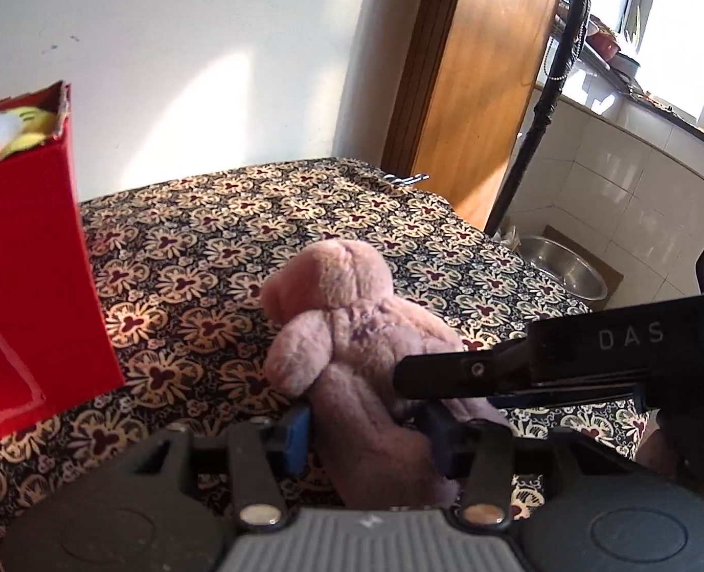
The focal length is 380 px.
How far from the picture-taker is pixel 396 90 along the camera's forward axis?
52.1cm

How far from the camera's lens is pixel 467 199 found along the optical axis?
69.1 cm

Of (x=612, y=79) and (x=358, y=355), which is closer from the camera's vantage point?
(x=358, y=355)

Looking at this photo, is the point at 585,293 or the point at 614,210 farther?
the point at 614,210

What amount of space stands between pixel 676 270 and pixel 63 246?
1.845 meters

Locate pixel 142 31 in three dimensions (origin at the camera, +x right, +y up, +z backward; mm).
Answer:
(-212, 258, -273)

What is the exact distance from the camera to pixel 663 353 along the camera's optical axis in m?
0.069

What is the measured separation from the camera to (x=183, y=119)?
362 mm

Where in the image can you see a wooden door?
(475, 88)

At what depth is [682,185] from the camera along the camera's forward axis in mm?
1070

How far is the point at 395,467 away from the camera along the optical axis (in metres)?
0.114

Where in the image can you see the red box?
[20, 257]

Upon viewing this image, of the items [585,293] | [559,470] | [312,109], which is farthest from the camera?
[585,293]

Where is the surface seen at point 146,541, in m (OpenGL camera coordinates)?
(-0.035, -0.041, -0.045)

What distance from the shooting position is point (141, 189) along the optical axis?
35.1 centimetres

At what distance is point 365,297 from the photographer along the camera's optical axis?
169mm

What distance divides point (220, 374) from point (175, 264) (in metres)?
0.110

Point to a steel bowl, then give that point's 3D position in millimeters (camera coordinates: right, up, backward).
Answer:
[564,270], at (727, 64, -1160)

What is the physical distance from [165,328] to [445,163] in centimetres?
51.5

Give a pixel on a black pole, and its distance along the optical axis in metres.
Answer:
(541, 113), 0.649 metres

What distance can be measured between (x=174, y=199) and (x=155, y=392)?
23.2cm

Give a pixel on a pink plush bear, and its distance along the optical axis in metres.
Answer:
(358,350), 0.148 metres
